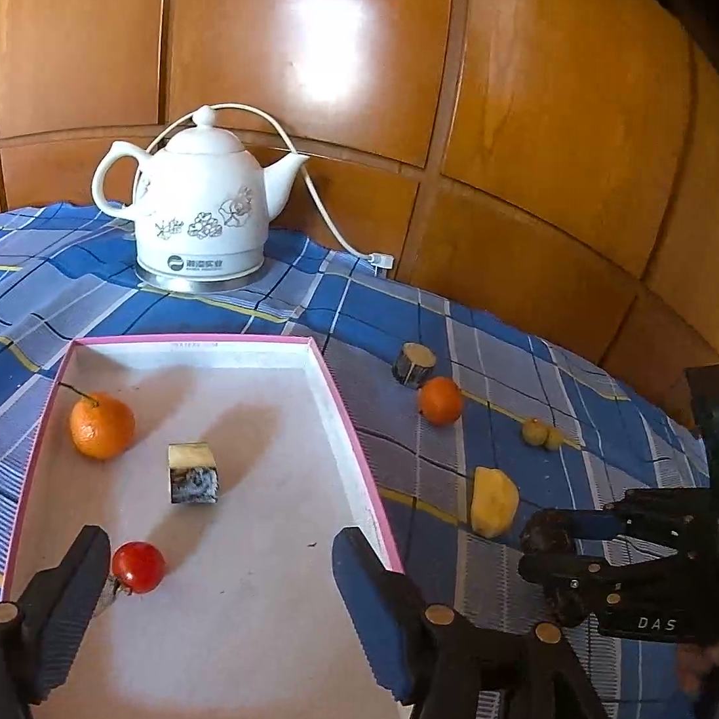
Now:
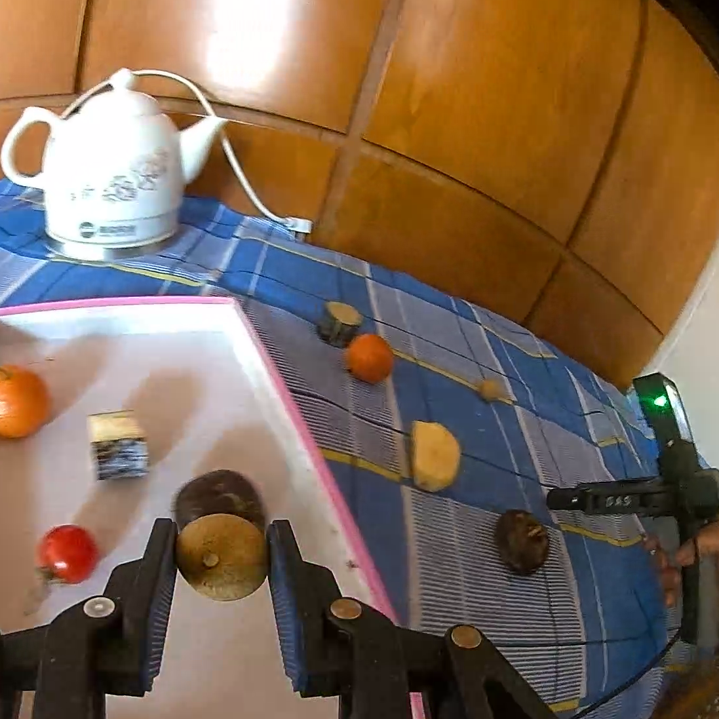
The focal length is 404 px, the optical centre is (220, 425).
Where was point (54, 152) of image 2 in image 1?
[142, 186]
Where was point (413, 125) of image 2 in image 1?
[489, 159]
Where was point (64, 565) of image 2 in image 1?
[132, 577]
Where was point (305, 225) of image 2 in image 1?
[388, 261]
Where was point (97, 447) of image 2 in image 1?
[172, 473]
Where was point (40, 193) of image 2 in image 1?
[130, 223]
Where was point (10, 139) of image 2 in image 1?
[100, 171]
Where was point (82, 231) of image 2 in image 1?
[171, 263]
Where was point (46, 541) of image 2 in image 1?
[118, 554]
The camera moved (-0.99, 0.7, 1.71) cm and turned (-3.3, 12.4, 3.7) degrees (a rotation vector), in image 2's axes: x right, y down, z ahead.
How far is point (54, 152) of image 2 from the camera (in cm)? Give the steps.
In image 1: (142, 186)
Lens distortion: too large to triangulate
Estimated depth ≈ 30.4 cm
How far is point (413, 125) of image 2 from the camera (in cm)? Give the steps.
In image 1: (489, 159)
Lens distortion: too large to triangulate
Estimated depth ≈ 36.5 cm
